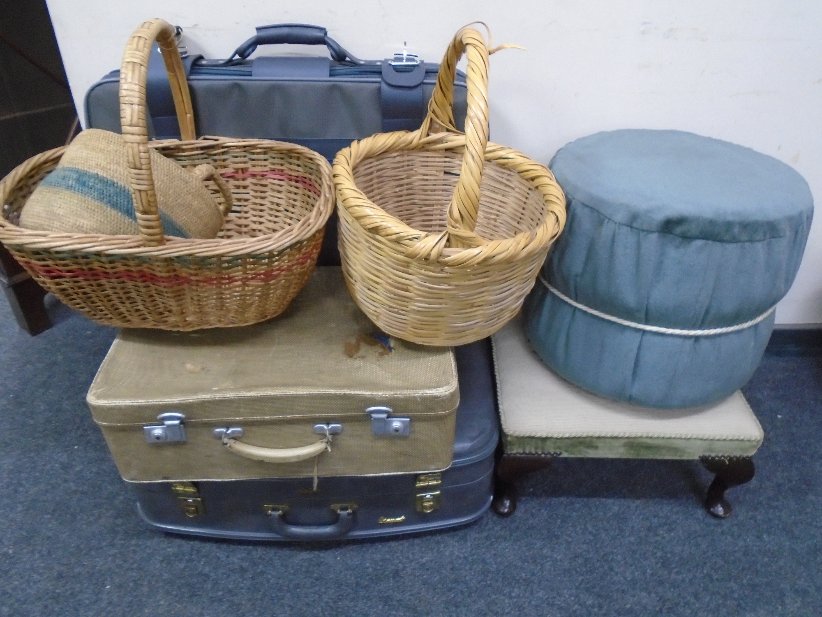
Between the khaki canvas suitcase at column 278, row 395 and the navy soft suitcase at column 287, row 96, which is further from where the shot was taken?

The navy soft suitcase.

Width of the blue round pouffe at column 666, row 265 please.

38.1 centimetres.

Roughly how long would you say the khaki canvas suitcase at column 278, row 395 is?

47.9 centimetres.

